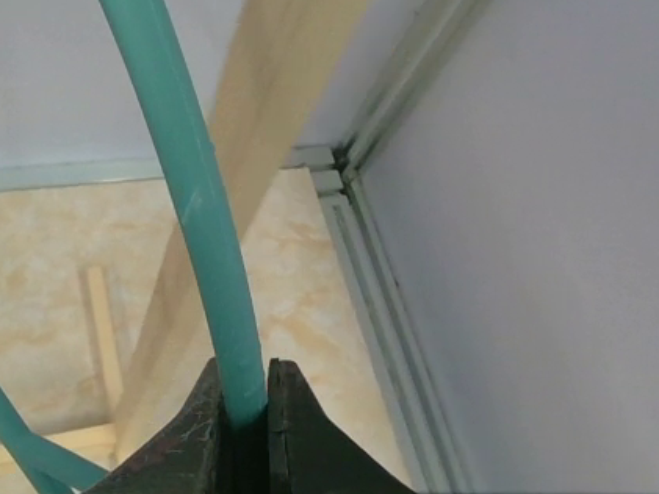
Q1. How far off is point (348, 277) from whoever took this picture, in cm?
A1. Maybe 63.5 cm.

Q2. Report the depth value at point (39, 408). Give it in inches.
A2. Close to 18.9 in.

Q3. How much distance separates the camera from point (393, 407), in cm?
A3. 58.8 cm.

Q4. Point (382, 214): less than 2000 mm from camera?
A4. yes

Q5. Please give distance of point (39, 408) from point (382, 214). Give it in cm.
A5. Around 37.4 cm, point to point.

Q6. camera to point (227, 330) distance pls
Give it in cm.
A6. Somewhere near 10.9 cm.

